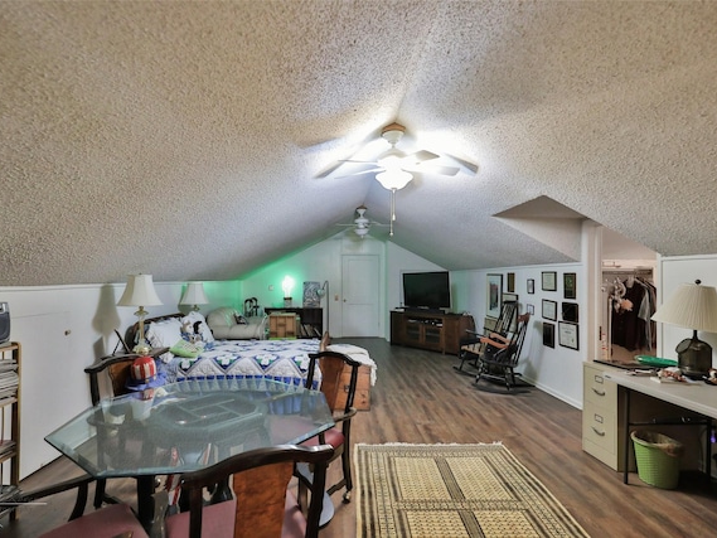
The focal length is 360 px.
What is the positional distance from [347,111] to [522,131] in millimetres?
1113

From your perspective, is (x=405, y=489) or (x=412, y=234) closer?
(x=405, y=489)

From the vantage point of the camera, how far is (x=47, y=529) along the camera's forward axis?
1952 millimetres

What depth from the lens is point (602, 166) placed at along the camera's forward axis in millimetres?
2359

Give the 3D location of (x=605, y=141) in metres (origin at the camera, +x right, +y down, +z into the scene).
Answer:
(1.39, -0.72, 2.12)

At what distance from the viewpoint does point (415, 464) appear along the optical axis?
9.07 feet

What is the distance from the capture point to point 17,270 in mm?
2089

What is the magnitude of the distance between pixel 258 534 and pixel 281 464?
0.22 m

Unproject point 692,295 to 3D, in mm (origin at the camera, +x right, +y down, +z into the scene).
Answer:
(2281, 181, 2584)

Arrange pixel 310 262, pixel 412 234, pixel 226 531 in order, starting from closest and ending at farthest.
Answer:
1. pixel 226 531
2. pixel 412 234
3. pixel 310 262

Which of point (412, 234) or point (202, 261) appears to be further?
point (412, 234)

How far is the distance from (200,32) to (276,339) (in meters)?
4.31

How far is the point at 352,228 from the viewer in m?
7.89

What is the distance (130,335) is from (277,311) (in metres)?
3.87

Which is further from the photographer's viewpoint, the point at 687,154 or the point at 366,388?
the point at 366,388

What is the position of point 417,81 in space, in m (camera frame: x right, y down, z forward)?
(0.33, -1.07, 2.10)

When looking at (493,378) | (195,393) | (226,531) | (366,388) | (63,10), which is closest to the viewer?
(63,10)

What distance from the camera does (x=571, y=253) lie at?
422 cm

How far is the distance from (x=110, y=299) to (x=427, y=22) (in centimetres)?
344

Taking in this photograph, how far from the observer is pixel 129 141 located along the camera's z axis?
153 cm

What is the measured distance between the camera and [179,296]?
4.98m

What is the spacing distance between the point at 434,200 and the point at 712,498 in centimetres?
330

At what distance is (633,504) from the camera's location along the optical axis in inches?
92.6
